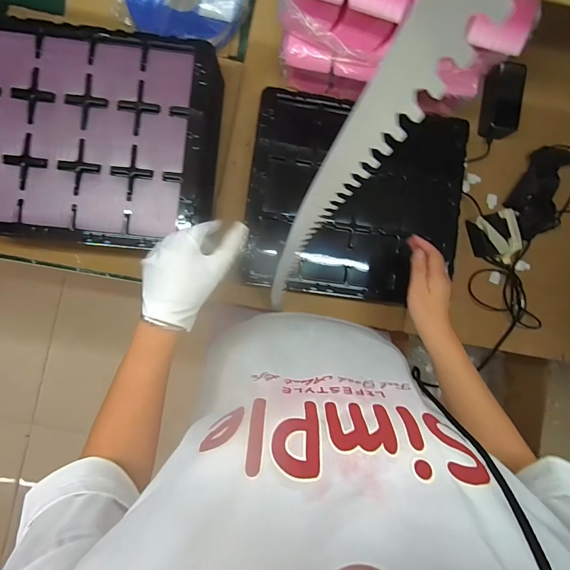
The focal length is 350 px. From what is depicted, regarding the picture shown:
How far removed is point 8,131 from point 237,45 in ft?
1.39

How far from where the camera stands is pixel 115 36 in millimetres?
523

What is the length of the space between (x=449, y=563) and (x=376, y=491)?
0.162 ft

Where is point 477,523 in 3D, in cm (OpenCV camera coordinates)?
(11.5, 14.1, 22.2)

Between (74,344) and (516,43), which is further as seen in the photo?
(74,344)

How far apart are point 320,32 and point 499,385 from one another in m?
1.10

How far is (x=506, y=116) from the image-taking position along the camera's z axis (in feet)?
2.06

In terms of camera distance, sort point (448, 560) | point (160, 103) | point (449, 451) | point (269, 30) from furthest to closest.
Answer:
point (269, 30), point (160, 103), point (449, 451), point (448, 560)

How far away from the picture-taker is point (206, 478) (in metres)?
0.25

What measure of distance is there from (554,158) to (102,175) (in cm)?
80.1

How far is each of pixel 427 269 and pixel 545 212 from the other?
0.35 meters

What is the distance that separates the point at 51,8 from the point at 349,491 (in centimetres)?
93.8

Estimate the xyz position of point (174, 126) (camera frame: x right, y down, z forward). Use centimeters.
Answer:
(-17.6, -25.5, 54.3)

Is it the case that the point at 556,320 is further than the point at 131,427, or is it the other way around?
the point at 556,320

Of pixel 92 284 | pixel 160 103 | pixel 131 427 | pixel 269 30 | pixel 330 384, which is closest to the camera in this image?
pixel 330 384

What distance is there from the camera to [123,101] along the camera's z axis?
53.4 cm

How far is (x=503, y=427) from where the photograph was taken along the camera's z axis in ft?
1.43

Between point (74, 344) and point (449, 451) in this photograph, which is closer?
point (449, 451)

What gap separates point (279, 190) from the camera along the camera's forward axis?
59.3 cm

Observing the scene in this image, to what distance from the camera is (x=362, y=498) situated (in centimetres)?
23.5

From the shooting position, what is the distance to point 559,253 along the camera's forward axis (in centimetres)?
68.1

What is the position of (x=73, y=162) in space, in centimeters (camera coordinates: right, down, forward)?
(-33.0, -19.4, 53.7)

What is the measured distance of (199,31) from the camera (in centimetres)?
60.7
